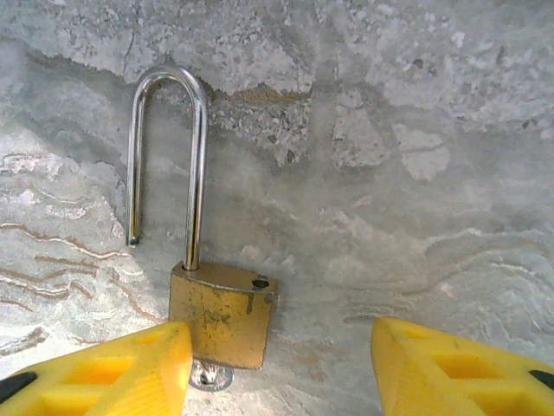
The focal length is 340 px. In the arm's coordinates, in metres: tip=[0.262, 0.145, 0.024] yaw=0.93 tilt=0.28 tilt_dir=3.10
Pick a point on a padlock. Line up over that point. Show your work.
Padlock: at (221, 316)
Where the gripper would land: (287, 315)
Gap right in the picture: about -0.018 m
Gap up in the picture: about 0.005 m
Picture right, in the arm's axes = (cos(yaw), sin(yaw)) = (cos(0.93), sin(0.93)) = (0.598, 0.802)
Picture up, in the arm's axes = (-sin(yaw), cos(yaw)) = (-0.802, 0.598)
Move = gap right * picture right + gap up * picture up = -0.018 * (0.598, 0.802) + 0.005 * (-0.802, 0.598) = (-0.015, -0.011) m
Target = tip + move = (0.262, 0.145) + (-0.015, -0.011) = (0.247, 0.134) m
Length of the move = sqrt((-0.015)^2 + (-0.011)^2) = 0.019 m
Lined up before moving (within 0.02 m)? 0.019 < 0.02, so yes
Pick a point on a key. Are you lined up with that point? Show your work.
Key: at (210, 375)
Where the gripper would land: (287, 315)
Gap right in the picture: about -0.026 m
Gap up in the picture: about -0.025 m
Picture right, in the arm's axes = (cos(yaw), sin(yaw)) = (cos(0.93), sin(0.93)) = (0.598, 0.802)
Picture up, in the arm's axes = (-sin(yaw), cos(yaw)) = (-0.802, 0.598)
Move = gap right * picture right + gap up * picture up = -0.026 * (0.598, 0.802) + (-0.025) * (-0.802, 0.598) = (0.005, -0.036) m
Target = tip + move = (0.262, 0.145) + (0.005, -0.036) = (0.267, 0.109) m
Length of the move = sqrt(0.005^2 + (-0.036)^2) = 0.036 m
Lined up (within 0.02 m)? 0.036 >= 0.02, so no
